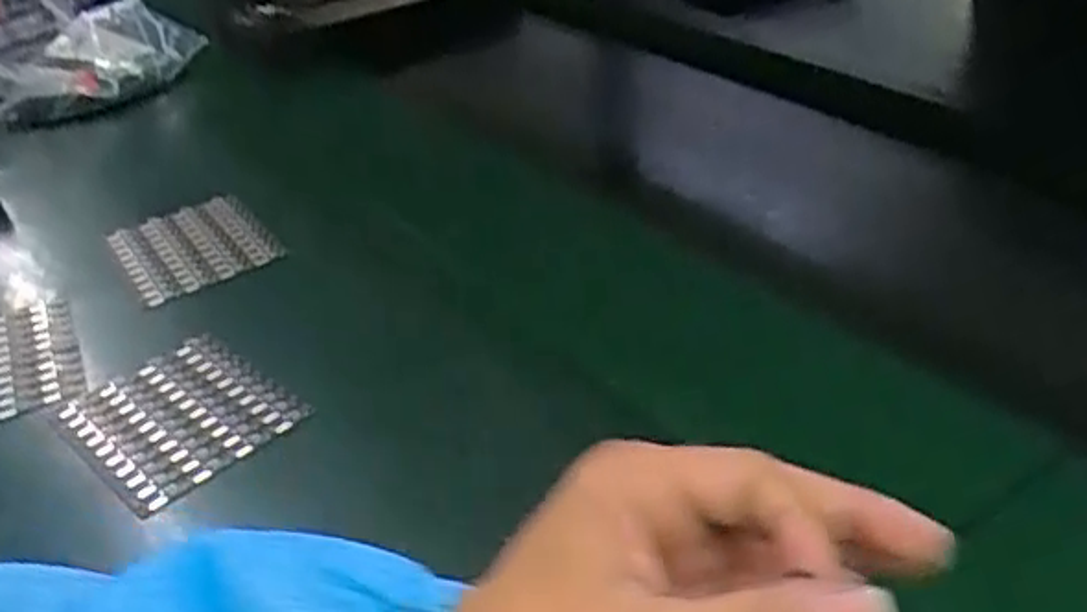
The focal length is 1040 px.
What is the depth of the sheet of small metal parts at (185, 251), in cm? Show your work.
Edges: (125, 273), (260, 221)
Real span: about 8.8 cm
Span in the image = sqrt((260 - 125)^2 + (273 - 221)^2) = 145 px
Distance = focal length * real span / span in the image = 1040 * 8.8 / 145 = 63.1 cm
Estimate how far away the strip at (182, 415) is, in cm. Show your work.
Edges: (56, 423), (310, 409)
Real span: about 11.7 cm
Span in the image = sqrt((310 - 56)^2 + (423 - 409)^2) = 254 px
Distance = focal length * real span / span in the image = 1040 * 11.7 / 254 = 47.9 cm
